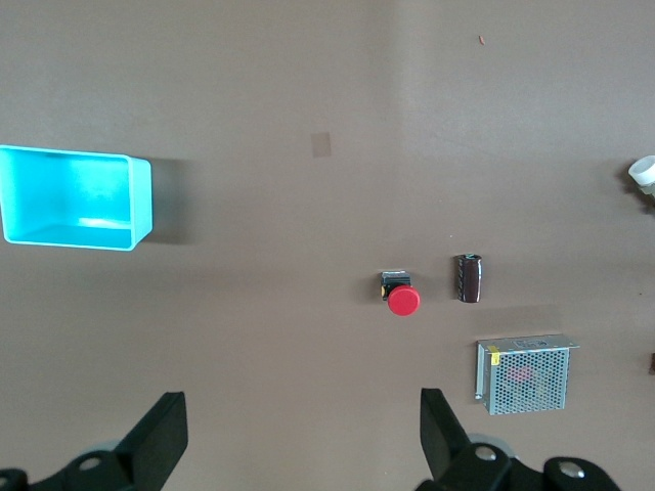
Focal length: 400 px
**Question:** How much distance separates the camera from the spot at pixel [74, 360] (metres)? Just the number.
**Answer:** 0.565

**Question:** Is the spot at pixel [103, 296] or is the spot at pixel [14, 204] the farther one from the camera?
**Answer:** spot at pixel [103, 296]

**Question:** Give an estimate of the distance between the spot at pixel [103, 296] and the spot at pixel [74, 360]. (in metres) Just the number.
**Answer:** 0.112

